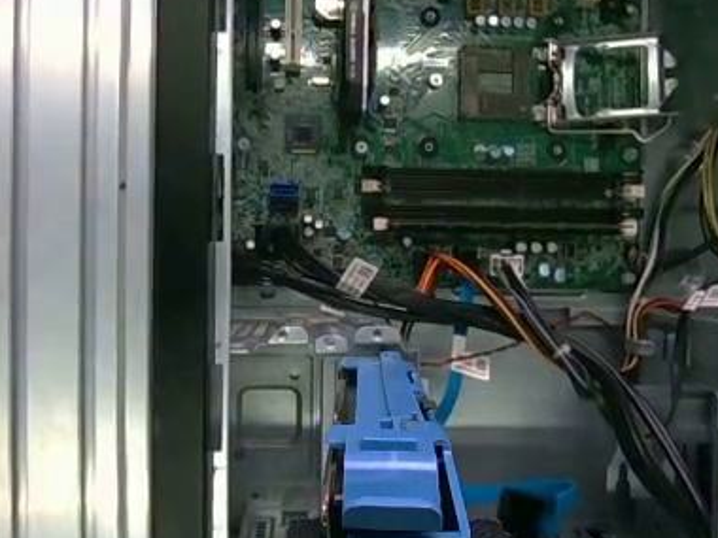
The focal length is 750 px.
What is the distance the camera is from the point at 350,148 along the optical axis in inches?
16.71

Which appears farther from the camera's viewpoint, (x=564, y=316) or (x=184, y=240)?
(x=564, y=316)

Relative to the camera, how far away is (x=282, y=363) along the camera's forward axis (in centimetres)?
43.4

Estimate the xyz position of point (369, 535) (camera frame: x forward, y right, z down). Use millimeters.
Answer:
(129, 2, 46)

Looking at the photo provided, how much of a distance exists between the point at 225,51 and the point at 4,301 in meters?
0.24

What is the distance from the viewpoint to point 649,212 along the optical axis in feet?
1.46

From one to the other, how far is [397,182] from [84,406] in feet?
0.73

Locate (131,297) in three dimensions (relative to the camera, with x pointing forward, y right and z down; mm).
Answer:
(434, -133, 16)

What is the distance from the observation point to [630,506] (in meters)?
0.45

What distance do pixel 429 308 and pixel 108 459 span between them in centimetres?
21.3

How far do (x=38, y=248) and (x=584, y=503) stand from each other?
35.7cm

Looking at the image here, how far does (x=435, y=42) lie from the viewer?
1.404 feet

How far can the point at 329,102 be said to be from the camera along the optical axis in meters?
0.42

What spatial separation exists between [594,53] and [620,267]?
12.4cm

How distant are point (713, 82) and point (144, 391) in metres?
0.35

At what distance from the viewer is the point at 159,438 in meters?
0.26

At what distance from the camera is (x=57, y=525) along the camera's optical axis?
1.416ft

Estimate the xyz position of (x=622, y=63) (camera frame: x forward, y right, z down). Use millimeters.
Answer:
(435, 152, -119)

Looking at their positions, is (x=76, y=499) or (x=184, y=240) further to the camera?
(x=76, y=499)

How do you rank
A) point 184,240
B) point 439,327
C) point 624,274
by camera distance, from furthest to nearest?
point 624,274
point 439,327
point 184,240

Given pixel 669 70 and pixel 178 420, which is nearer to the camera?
pixel 178 420

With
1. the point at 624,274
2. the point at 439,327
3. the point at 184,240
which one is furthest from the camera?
the point at 624,274

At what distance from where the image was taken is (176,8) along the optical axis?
0.860 ft
